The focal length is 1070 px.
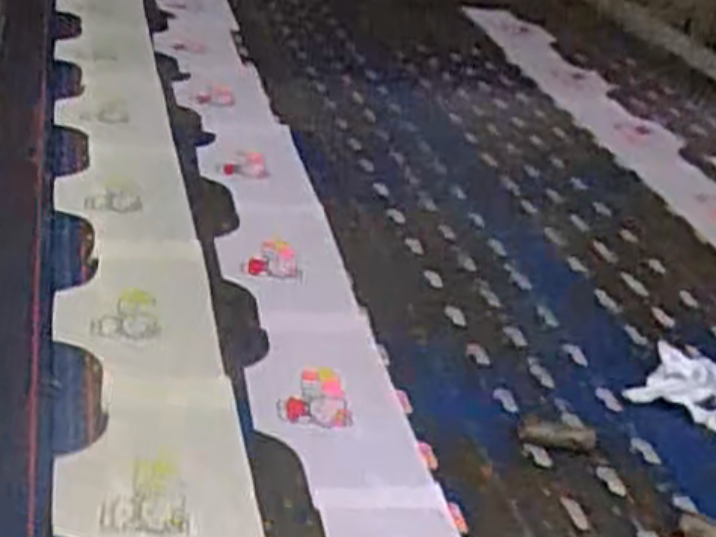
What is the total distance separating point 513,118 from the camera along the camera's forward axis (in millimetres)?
1784

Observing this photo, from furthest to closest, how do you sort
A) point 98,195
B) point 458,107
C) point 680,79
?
point 680,79, point 458,107, point 98,195

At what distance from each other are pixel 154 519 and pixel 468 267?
56.4cm

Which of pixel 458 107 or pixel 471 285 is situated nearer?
pixel 471 285

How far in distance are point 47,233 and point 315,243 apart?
0.303 metres

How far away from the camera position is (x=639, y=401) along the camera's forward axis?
1.039m

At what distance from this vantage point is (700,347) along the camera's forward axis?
1090 mm

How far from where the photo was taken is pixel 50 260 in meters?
1.148

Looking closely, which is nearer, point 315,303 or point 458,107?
point 315,303

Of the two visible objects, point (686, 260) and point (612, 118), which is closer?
point (686, 260)

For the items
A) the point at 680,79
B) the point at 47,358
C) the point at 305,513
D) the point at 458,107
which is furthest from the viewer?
the point at 680,79

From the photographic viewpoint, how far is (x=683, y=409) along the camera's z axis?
102.3 cm

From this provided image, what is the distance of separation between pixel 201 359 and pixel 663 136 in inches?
42.89

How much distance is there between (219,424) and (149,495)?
0.409ft

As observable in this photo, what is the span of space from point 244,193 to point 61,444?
50.0 cm

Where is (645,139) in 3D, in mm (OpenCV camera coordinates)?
(477, -212, 1872)

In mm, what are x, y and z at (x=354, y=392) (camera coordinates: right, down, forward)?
(-3, 113, 970)

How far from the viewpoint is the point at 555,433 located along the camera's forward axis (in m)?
0.929

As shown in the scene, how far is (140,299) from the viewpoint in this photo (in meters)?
1.046

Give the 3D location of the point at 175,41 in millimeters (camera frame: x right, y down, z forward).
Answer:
(-314, -389, 1858)

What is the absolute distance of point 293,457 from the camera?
0.878 metres

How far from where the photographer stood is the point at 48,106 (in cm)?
151.0

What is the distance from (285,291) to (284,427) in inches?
9.71
